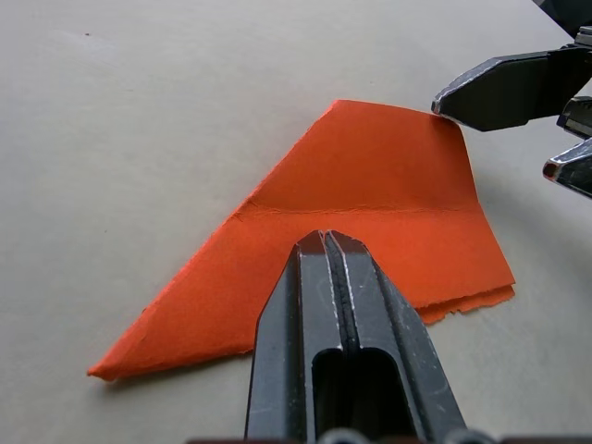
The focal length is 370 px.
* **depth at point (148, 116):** 0.125 m.
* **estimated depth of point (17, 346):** 0.076 m.
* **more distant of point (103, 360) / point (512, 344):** Point (512, 344).
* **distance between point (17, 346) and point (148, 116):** 0.080 m.
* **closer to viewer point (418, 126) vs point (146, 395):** Point (146, 395).
